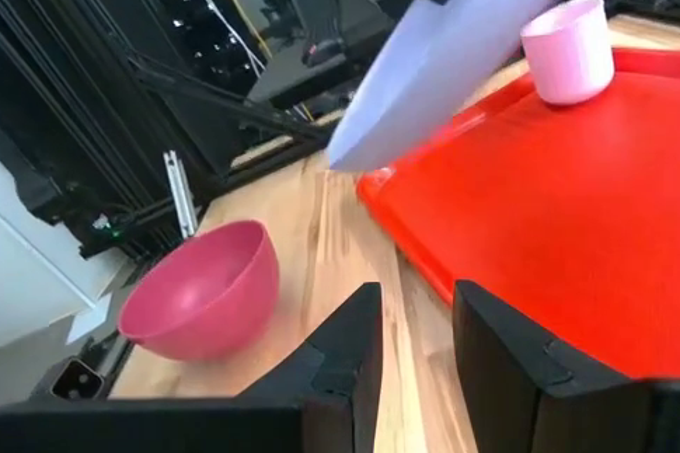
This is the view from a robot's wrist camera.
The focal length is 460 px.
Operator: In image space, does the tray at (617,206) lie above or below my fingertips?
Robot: above
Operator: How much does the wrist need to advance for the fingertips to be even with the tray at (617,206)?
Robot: 23.9 cm
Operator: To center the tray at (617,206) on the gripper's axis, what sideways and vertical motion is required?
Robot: 17.9 cm right, then 5.7 cm down
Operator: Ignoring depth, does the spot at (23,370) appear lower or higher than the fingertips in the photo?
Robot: lower
